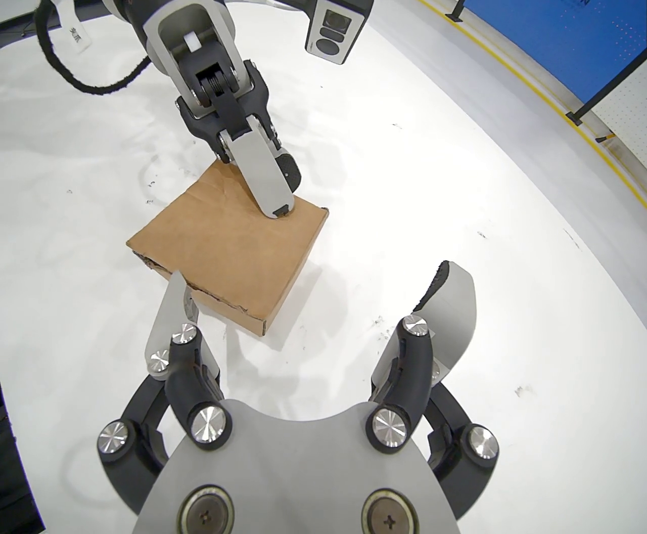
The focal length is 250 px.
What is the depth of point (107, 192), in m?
0.228
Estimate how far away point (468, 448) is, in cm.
6.5
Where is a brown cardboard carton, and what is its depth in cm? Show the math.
Location: (241, 260)
Endpoints: (169, 205), (298, 275)
Apparent span = √((298 − 169)² + (275 − 205)²) = 147 px
Physical span ≈ 8.6 cm
Depth = focal length × physical span / apparent span = 250 × 8.6 / 147 = 14.6 cm
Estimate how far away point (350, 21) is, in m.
0.155
